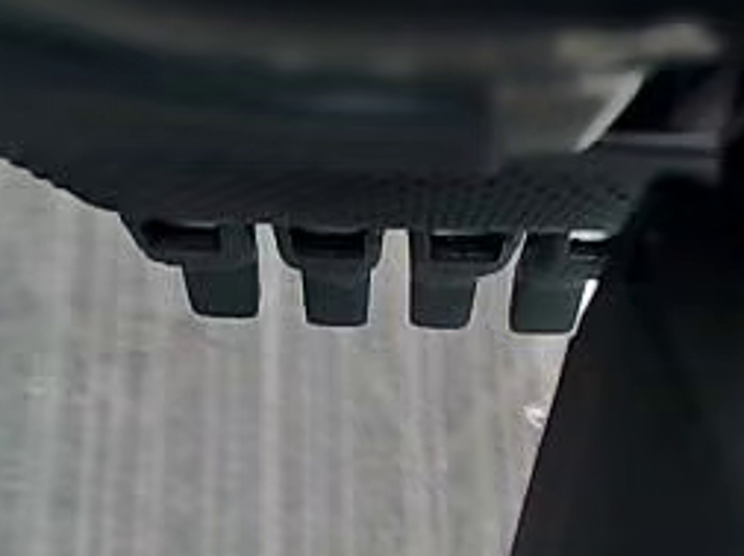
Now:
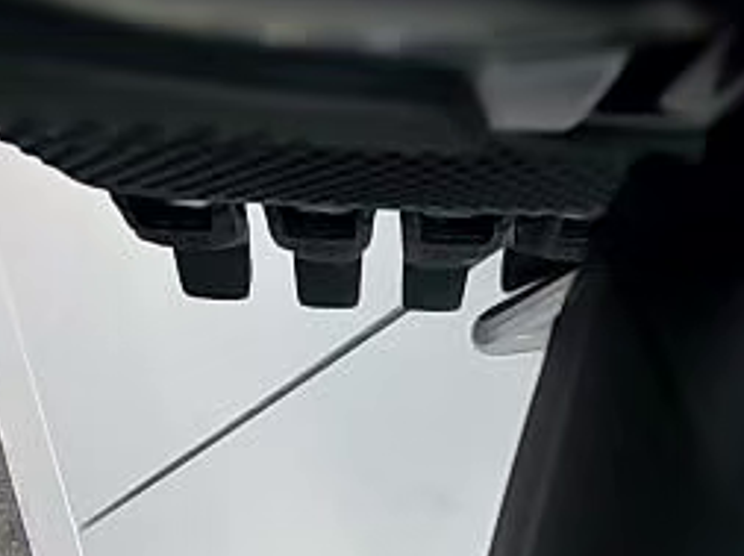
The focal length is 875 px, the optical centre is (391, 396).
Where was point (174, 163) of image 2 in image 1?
on the gripper
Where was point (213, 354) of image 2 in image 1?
out of view
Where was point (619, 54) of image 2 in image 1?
on the gripper
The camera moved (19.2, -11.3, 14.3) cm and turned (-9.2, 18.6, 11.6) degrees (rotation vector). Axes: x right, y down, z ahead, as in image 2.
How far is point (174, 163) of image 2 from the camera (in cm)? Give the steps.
Match in image 1: it moves with the camera, so can't triangulate
Depth ≈ 6.8 cm
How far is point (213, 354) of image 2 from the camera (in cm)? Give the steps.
Match in image 1: out of view, so can't triangulate
Depth ≈ 36.2 cm
